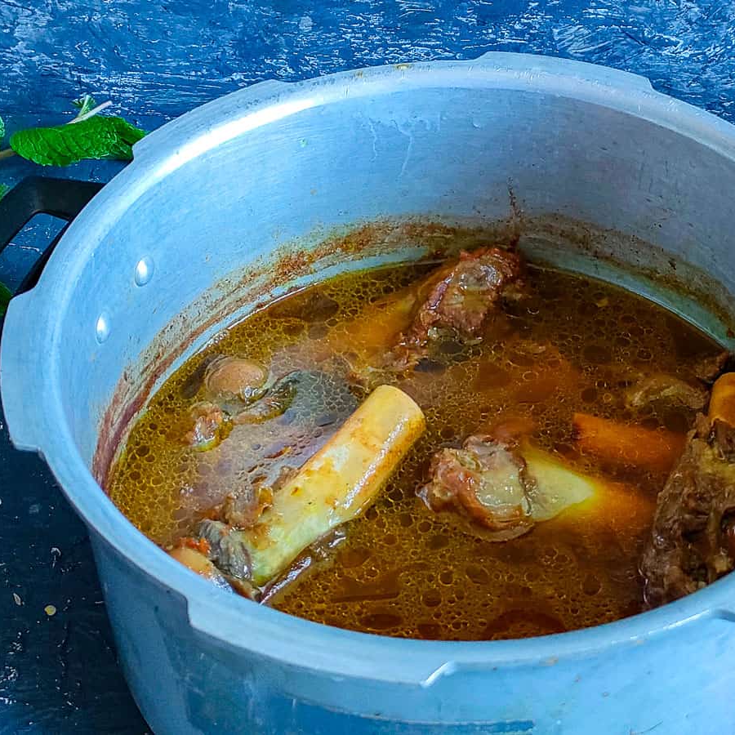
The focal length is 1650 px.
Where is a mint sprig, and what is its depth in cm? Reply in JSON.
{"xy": [77, 141], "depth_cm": 57.9}
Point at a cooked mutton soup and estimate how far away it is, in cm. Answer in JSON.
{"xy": [462, 452], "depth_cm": 47.9}
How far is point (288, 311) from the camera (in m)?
0.545
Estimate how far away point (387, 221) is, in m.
0.553
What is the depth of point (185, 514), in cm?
47.6
